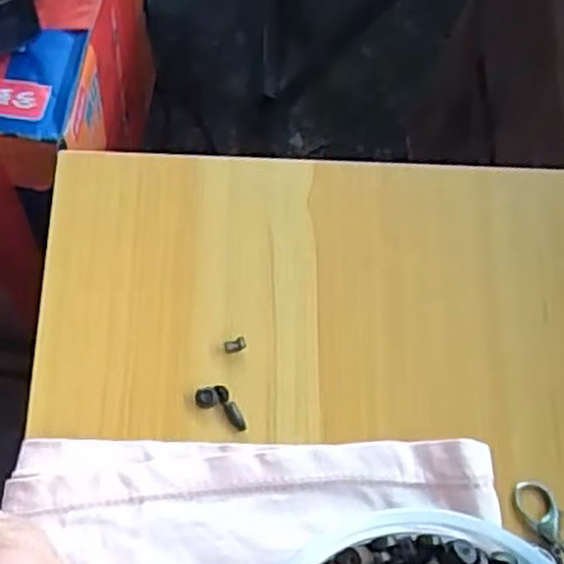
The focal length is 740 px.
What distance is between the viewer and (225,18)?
1061 millimetres

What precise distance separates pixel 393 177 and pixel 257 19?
0.785m

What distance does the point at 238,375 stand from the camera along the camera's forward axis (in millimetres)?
289

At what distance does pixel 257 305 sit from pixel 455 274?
3.25 inches

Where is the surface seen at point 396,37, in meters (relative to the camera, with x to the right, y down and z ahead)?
(0.144, -0.315, 1.050)

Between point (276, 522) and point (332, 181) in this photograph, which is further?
point (332, 181)

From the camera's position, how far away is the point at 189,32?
1.072m

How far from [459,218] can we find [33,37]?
0.246 meters

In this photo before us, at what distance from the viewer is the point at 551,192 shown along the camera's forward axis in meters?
0.337

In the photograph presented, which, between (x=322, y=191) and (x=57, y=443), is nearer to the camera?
(x=57, y=443)

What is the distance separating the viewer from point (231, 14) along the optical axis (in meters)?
1.058

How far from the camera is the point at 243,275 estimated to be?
0.306 meters

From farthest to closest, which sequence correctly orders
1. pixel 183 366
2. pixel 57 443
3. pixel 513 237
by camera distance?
pixel 513 237, pixel 183 366, pixel 57 443

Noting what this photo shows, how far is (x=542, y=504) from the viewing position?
28.2 centimetres

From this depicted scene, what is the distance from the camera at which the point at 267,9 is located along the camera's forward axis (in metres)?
1.038

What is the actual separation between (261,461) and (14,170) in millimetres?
238

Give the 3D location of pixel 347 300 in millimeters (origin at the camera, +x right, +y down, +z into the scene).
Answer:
(26, 8, 310)

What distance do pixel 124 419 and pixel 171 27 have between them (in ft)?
2.909

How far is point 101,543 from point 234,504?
51 mm

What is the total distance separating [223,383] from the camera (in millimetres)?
285

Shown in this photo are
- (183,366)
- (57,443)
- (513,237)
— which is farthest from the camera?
(513,237)

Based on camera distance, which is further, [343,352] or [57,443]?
[343,352]

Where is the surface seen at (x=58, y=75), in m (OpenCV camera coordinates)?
(-0.121, -0.110, 0.401)
